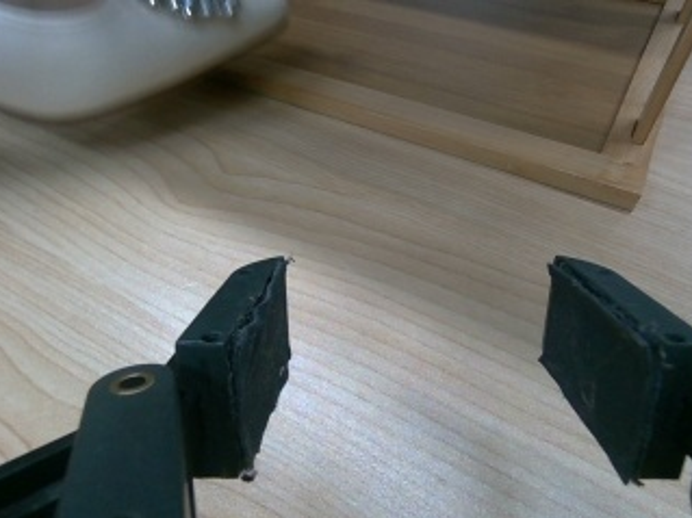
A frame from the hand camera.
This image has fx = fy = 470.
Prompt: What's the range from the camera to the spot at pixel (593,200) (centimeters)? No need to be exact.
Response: About 19 cm from the camera.

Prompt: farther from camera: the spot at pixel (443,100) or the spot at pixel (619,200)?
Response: It would be the spot at pixel (443,100).

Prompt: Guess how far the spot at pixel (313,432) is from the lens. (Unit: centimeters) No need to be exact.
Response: The camera is 14 cm from the spot at pixel (313,432).

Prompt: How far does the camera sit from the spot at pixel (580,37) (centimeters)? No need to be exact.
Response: Depth: 27 cm.

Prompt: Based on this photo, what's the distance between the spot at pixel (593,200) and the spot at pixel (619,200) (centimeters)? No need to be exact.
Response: Best guess: 1 cm.

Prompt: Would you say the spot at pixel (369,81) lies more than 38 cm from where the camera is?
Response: no

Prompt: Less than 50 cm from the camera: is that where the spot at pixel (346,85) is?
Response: yes

